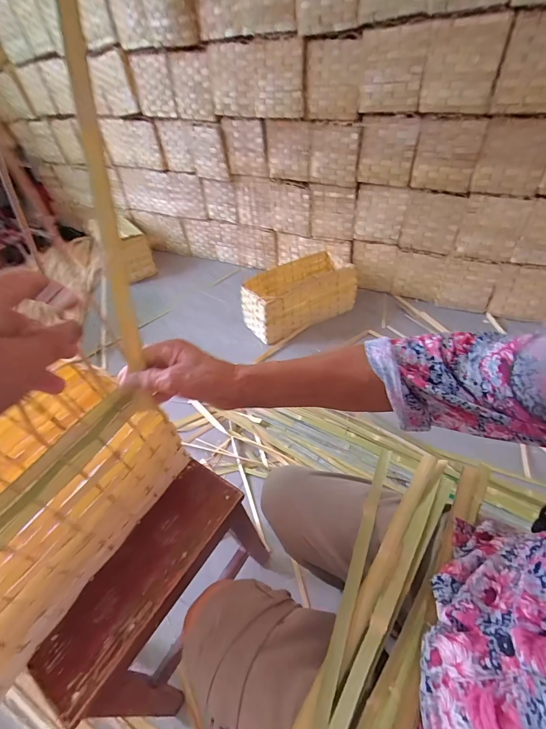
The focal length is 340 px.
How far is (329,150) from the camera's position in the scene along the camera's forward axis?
3.986 ft

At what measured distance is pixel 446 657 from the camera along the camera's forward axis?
0.878 ft

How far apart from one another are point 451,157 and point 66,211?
7.978 feet

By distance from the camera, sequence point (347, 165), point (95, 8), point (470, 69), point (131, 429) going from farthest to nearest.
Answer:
point (95, 8)
point (347, 165)
point (470, 69)
point (131, 429)

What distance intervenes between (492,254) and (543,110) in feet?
1.322

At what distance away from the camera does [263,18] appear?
111.4 cm

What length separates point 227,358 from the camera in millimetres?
1362

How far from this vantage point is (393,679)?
12.89 inches

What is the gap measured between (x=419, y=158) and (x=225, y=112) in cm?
78.0

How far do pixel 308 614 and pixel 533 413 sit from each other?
0.324m

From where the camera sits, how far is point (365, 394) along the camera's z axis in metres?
0.353

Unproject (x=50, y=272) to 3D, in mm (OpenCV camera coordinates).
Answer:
(-1466, -609, 2244)

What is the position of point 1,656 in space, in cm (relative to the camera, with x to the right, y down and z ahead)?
(-29.9, 32.1, 37.5)

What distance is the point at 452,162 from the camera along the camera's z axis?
1.034 m

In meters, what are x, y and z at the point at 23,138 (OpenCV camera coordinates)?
(-1.508, -1.362, 2.055)

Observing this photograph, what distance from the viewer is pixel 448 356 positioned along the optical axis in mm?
313

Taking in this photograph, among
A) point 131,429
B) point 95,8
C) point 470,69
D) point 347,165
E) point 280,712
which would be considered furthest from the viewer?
point 95,8

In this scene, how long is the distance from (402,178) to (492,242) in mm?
369

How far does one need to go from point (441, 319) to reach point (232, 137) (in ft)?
3.703

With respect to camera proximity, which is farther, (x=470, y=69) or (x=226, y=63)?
(x=226, y=63)

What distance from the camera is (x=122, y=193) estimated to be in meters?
1.890

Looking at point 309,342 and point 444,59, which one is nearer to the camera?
point 444,59

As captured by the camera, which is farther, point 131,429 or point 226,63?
point 226,63
